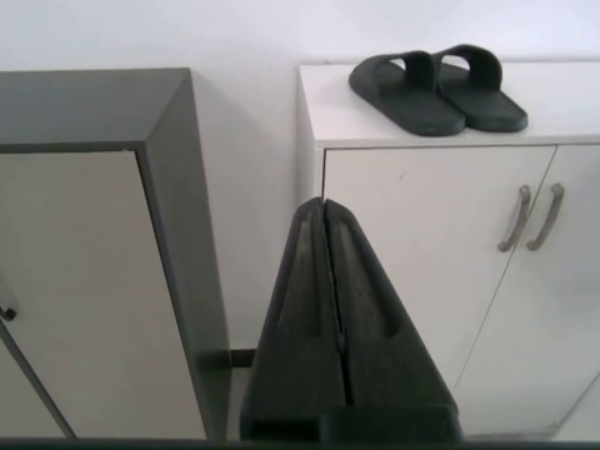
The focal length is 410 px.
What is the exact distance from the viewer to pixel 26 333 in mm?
542

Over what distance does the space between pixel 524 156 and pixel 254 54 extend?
0.399 meters

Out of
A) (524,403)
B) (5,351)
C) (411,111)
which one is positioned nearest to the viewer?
(411,111)

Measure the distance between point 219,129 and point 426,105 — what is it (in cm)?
35.8

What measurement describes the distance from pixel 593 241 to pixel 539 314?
0.138 m

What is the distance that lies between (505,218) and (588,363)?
16.15 inches

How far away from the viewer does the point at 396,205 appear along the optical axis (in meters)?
0.454

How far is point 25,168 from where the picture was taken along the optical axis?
1.283 feet

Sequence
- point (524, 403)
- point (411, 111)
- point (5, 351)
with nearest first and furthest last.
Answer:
point (411, 111)
point (5, 351)
point (524, 403)

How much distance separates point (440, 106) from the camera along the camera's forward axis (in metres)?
0.445

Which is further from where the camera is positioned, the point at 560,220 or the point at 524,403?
the point at 524,403

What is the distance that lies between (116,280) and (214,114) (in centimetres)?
31.3

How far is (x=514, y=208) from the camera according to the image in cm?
47.4

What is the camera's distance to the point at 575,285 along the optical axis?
568mm

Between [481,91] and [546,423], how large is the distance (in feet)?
2.377

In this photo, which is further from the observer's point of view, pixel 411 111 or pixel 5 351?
pixel 5 351

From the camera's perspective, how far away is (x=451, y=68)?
56.1 centimetres

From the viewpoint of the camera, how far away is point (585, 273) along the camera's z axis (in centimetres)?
55.4

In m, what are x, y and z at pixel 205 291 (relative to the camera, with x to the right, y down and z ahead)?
(-0.167, 0.115, 0.693)

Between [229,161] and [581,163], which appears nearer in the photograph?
[581,163]

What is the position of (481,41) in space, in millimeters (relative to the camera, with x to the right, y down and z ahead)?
(281, -285, 638)

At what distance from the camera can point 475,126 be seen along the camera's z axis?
0.426 meters

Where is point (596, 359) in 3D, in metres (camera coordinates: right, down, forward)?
(0.501, 0.228, 0.692)
